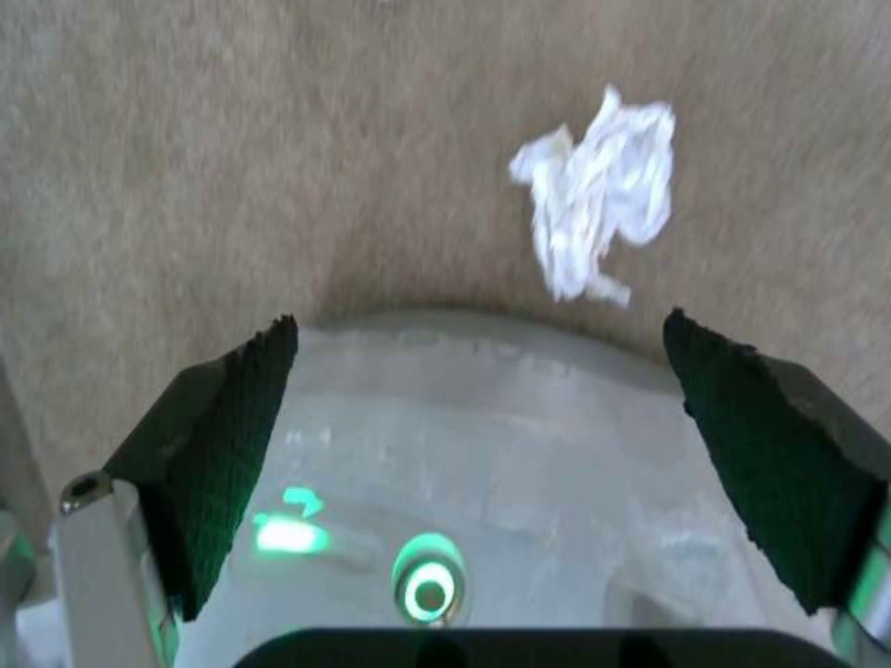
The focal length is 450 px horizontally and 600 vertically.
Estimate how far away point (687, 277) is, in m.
0.28
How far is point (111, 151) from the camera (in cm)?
39.7
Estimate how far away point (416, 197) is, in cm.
32.0
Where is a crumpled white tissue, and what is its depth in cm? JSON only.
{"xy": [599, 189], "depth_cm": 26.4}
